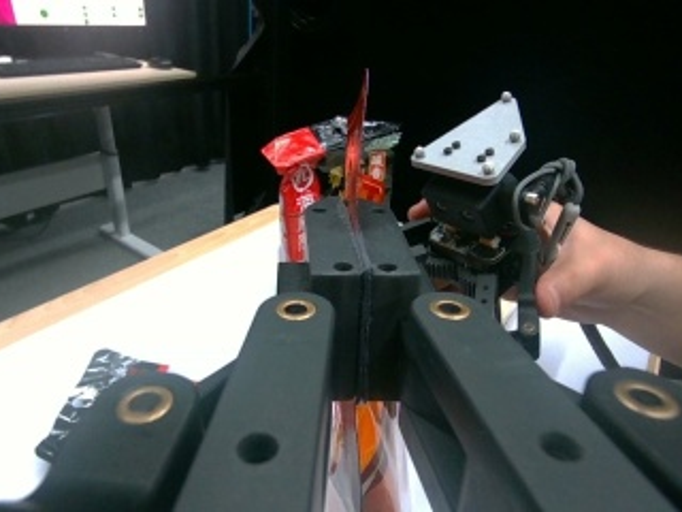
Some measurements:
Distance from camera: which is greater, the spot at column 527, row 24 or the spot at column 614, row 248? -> The spot at column 527, row 24.
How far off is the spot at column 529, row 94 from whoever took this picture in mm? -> 1042 millimetres.
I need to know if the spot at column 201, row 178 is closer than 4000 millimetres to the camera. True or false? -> True.
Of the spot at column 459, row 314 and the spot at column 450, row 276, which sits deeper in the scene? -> The spot at column 450, row 276.
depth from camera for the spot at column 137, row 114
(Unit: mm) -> 2303 millimetres.
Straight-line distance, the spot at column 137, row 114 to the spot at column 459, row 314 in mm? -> 2572 millimetres.
